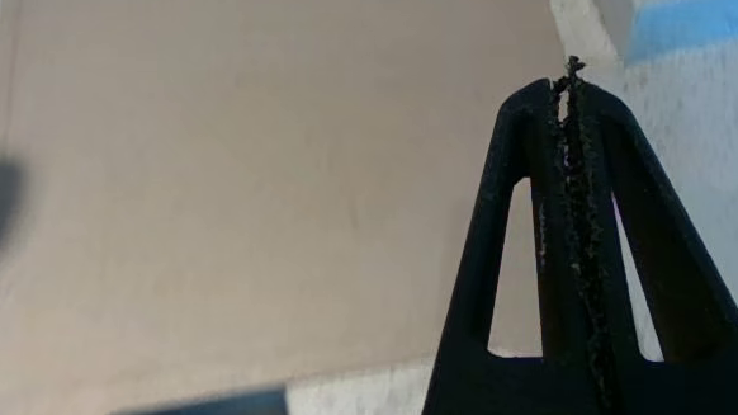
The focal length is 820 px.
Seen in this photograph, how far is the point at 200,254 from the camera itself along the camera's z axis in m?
0.34

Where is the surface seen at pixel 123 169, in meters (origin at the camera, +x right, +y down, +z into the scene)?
(-0.100, -0.017, 0.356)

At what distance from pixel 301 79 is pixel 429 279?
0.11 m

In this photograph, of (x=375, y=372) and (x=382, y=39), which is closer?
(x=375, y=372)

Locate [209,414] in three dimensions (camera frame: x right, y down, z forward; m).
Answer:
(-0.056, 0.074, 0.315)

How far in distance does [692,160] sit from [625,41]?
0.196 ft

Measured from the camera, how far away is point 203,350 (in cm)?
32.2

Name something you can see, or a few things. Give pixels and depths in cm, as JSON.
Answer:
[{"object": "cutting board", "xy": [242, 97], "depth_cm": 36.4}]

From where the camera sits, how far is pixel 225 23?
38.0 cm

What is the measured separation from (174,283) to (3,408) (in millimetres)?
72

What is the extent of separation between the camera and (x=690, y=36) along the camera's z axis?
34.6 centimetres

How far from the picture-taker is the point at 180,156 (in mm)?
356

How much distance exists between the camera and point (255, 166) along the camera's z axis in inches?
13.77

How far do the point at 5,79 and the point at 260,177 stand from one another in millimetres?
126

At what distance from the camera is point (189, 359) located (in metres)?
0.32

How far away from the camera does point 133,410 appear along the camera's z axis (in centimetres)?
31.7
